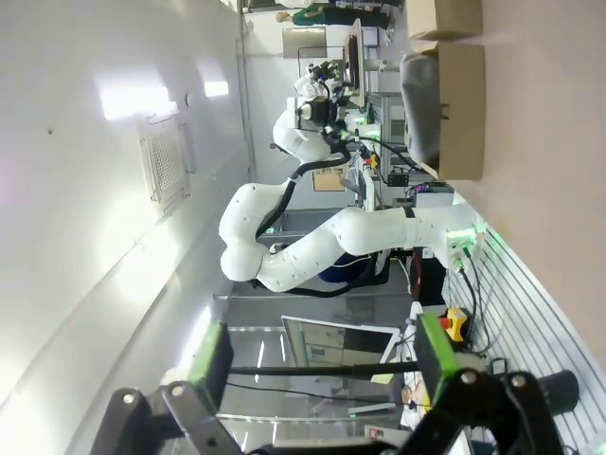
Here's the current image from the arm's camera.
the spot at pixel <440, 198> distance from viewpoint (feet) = 7.7
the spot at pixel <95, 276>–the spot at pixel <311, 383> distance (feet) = 8.1
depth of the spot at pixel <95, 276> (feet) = 6.2
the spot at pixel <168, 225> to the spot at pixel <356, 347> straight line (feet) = 7.7
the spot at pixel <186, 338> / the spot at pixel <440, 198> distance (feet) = 8.8
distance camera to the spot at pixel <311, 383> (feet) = 11.2
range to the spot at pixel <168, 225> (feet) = 9.6
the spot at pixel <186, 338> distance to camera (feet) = 10.4
